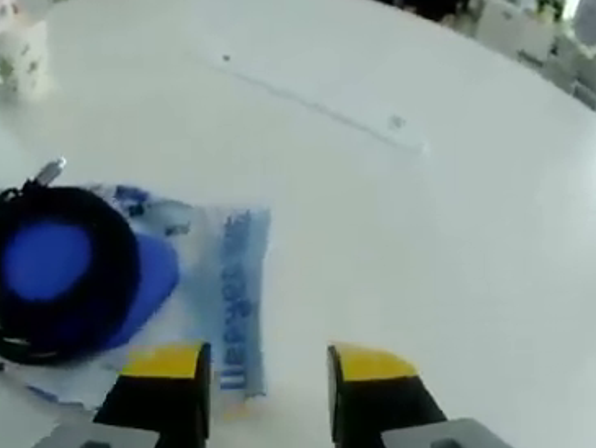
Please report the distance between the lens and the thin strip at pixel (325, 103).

12.2 inches

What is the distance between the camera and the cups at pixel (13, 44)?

7.9 inches

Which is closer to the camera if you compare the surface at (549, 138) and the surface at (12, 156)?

the surface at (12, 156)

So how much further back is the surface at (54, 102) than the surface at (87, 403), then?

5.5 inches

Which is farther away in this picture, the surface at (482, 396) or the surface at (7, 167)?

the surface at (7, 167)

